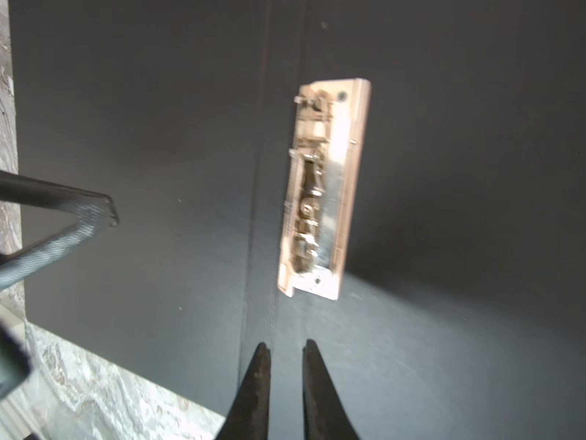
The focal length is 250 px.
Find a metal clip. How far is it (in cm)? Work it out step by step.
Location: (332, 103)
Endpoints: (288, 184), (354, 190)
Size in pixels = √((354 - 288)² + (190 - 184)²) = 66 px
Actual size ≈ 3.4 cm
Depth = focal length · actual size / size in pixels = 250 · 3.4 / 66 = 12.9 cm
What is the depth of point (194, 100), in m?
0.153
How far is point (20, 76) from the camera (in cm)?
23.7
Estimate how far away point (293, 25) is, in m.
0.123
